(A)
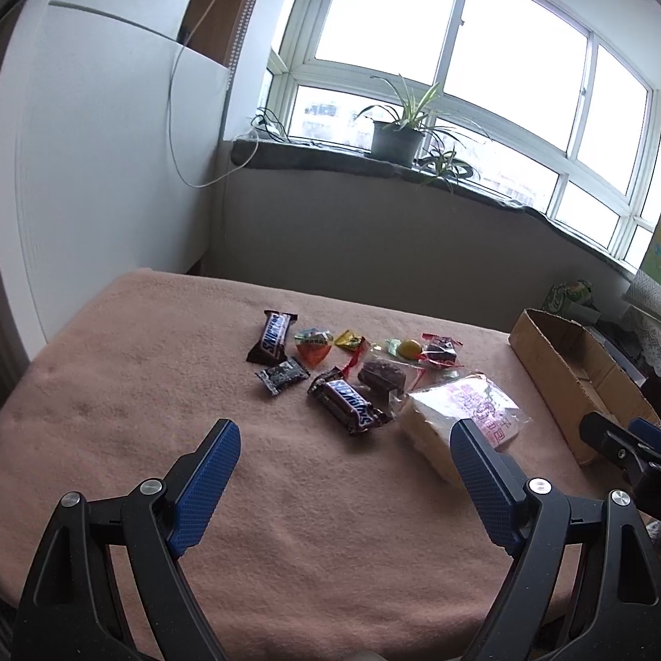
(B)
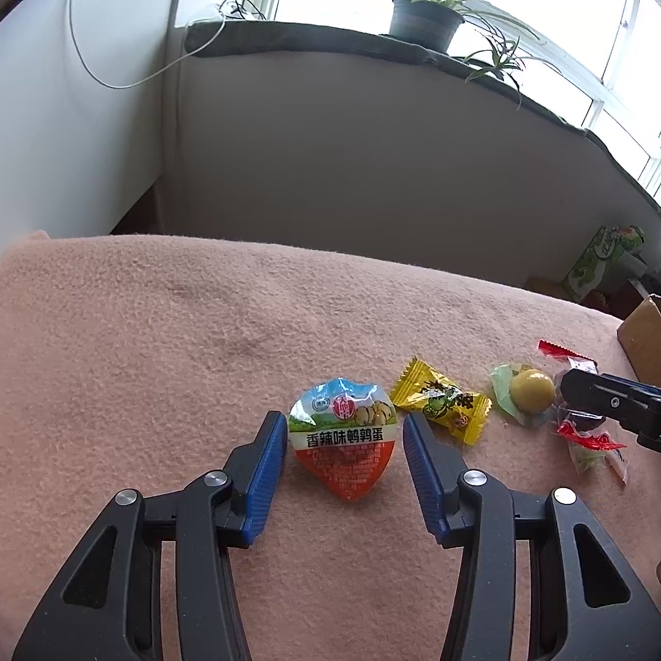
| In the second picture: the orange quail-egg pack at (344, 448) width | 43 millimeters |
